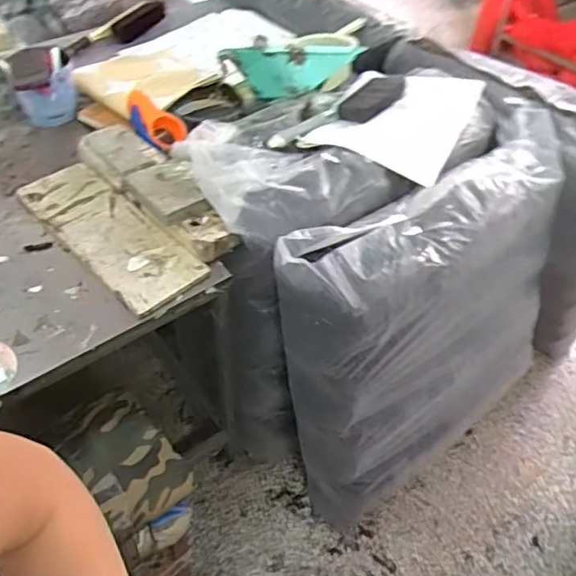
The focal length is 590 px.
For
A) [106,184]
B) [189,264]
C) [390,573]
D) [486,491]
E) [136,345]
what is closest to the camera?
[189,264]

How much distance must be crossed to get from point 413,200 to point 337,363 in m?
0.349

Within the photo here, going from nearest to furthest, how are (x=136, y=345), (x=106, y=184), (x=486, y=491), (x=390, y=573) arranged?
1. (x=106, y=184)
2. (x=390, y=573)
3. (x=486, y=491)
4. (x=136, y=345)

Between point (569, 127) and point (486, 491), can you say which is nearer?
point (569, 127)

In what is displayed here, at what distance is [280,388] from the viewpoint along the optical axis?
1.366m

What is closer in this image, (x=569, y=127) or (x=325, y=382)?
(x=325, y=382)

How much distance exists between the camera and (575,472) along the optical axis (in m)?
1.637

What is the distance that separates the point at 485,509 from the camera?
1.559 m

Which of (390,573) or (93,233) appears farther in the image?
(390,573)

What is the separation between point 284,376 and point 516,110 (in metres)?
0.832

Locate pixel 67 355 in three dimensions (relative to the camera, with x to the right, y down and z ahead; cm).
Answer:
(-36.0, 11.1, 97.5)

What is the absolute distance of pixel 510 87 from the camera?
145.4 cm

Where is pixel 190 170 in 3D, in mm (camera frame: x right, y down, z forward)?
(-196, -236, 1188)

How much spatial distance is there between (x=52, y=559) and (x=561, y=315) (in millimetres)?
1541

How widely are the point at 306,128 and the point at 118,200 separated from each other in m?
0.435

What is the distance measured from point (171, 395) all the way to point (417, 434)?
2.462 ft

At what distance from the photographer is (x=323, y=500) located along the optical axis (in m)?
1.554

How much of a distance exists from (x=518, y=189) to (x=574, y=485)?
0.877 meters

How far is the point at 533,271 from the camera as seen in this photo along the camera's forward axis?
144.9 centimetres

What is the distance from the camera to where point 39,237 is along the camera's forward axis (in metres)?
1.147

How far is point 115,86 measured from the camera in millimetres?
1450

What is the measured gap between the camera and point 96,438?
1044 millimetres

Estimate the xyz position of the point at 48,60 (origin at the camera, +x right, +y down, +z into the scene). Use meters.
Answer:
(-0.576, -0.547, 1.424)
